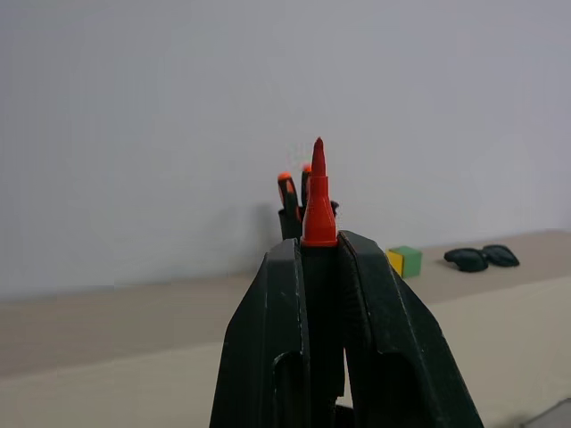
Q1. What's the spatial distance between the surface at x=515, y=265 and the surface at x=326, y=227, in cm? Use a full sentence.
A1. The estimated distance from the surface at x=326, y=227 to the surface at x=515, y=265 is 66.9 centimetres.

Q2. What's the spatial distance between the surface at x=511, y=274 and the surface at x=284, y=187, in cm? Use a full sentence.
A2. The estimated distance from the surface at x=284, y=187 to the surface at x=511, y=274 is 41.7 centimetres.

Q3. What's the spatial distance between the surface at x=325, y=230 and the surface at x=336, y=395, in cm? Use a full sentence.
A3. The estimated distance from the surface at x=336, y=395 to the surface at x=325, y=230 is 4.0 centimetres.

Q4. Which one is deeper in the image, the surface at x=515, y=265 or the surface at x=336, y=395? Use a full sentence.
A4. Of the two, the surface at x=336, y=395 and the surface at x=515, y=265, the farther is the surface at x=515, y=265.

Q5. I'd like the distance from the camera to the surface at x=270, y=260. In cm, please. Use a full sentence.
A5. The scene depth at the surface at x=270, y=260 is 7.9 centimetres.

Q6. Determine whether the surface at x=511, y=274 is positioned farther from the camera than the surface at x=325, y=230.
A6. Yes.

